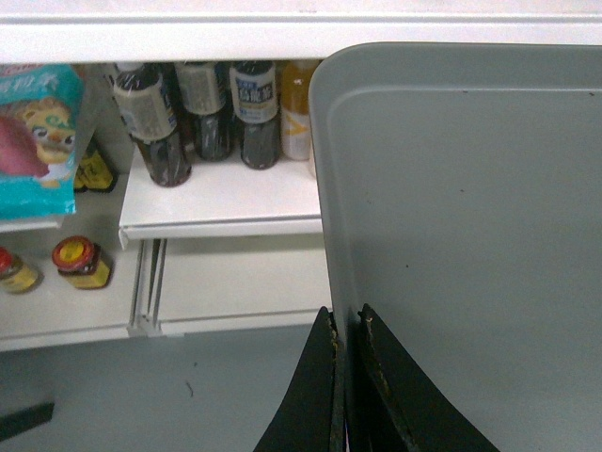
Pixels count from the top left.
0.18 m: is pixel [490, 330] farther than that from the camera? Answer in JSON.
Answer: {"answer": false}
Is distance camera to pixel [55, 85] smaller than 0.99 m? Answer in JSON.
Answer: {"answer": true}
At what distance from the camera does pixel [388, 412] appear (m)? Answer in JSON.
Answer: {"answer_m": 0.072}
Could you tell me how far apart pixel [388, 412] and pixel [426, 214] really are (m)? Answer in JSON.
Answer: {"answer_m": 0.071}
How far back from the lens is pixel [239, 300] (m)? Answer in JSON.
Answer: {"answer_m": 0.778}
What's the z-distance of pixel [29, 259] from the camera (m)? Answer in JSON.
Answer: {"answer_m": 0.793}
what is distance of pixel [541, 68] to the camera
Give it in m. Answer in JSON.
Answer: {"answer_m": 0.158}
